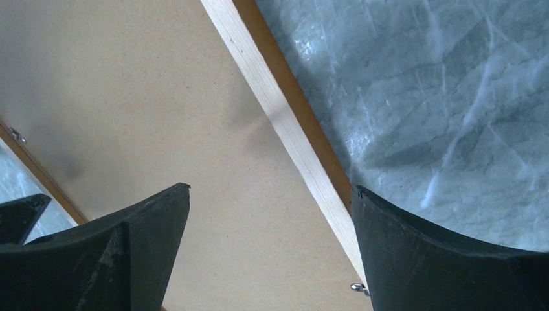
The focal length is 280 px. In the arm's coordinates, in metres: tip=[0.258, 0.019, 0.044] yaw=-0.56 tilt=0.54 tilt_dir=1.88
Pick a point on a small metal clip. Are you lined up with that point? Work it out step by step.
Small metal clip: at (357, 286)
Going straight down, the gripper lands at: (292, 159)
Offset right in the image ≈ 0.053 m
Offset up in the image ≈ -0.093 m
Image right, in the arm's axes = (cos(yaw), sin(yaw)) = (cos(-0.56), sin(-0.56)) = (0.847, -0.531)
Image up, in the arm's axes = (-sin(yaw), cos(yaw)) = (0.531, 0.847)
Move = offset right × image right + offset up × image up = 0.053 × (0.847, -0.531) + (-0.093) × (0.531, 0.847) = (-0.004, -0.107) m
Target = tip + move = (0.258, 0.019) + (-0.004, -0.107) = (0.254, -0.088) m
Length of the move = √((-0.004)² + (-0.107)²) = 0.107 m
Lined up (within 0.02 m)? 0.107 ≥ 0.02, so no
